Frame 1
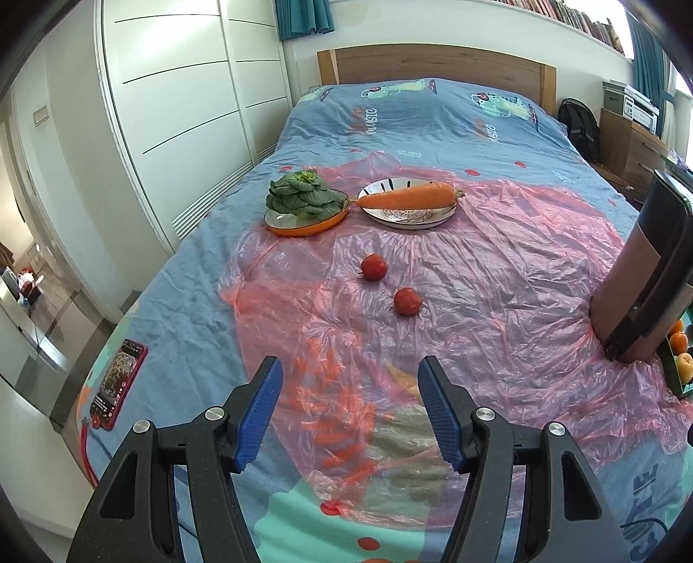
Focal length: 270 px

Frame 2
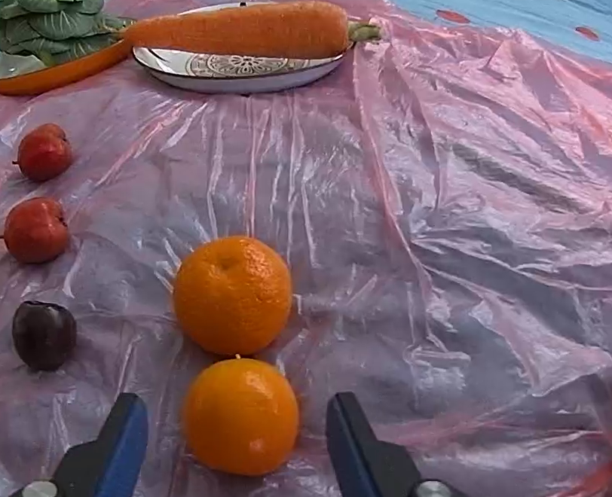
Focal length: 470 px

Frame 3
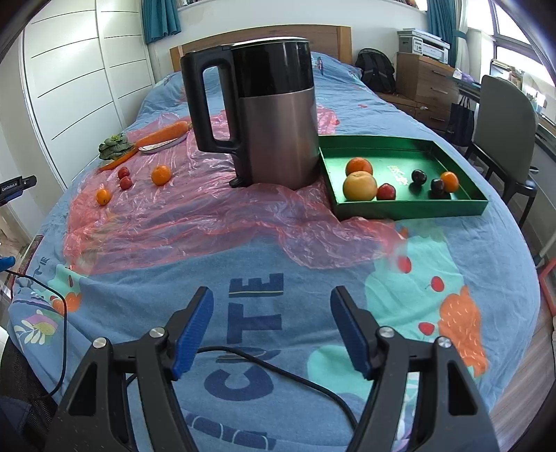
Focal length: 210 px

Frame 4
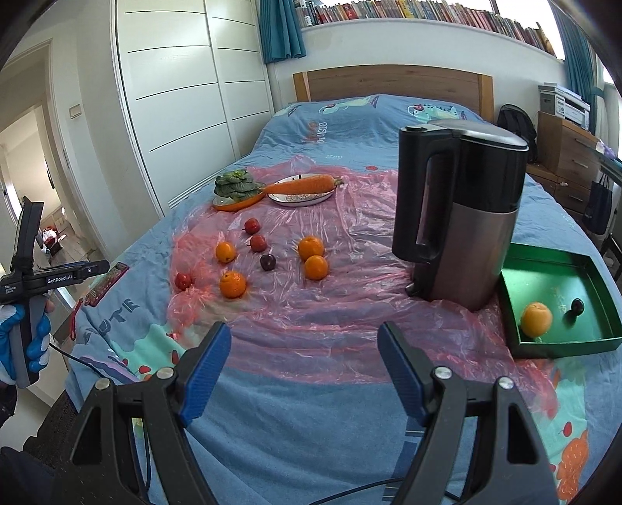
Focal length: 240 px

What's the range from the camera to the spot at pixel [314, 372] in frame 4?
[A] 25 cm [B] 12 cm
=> A
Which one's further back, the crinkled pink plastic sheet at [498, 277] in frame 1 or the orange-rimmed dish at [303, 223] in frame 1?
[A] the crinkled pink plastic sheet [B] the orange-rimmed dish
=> B
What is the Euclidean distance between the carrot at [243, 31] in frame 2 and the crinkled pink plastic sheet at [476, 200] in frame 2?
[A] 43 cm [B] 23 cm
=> B
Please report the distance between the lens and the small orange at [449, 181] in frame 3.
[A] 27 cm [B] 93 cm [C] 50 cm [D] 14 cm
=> A
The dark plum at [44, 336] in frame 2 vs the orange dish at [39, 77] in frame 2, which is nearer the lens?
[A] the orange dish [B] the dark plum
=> B
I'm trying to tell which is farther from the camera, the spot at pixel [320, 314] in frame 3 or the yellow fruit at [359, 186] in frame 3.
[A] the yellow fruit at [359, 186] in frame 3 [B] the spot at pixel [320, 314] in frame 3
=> A
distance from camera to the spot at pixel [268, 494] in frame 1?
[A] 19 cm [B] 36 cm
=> A
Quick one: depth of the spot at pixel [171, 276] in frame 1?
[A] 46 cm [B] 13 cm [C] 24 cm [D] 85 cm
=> A
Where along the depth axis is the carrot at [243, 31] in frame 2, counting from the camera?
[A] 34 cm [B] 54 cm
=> A
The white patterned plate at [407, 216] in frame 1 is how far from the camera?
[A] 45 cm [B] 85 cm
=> A
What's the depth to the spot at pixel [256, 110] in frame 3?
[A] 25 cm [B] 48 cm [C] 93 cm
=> A
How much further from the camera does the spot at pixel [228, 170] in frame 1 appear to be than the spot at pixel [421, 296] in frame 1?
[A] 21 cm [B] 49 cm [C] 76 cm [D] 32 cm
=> C
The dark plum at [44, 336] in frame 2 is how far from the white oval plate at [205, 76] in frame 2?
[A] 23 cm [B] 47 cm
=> A
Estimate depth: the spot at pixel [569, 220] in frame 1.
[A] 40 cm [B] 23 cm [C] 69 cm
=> A
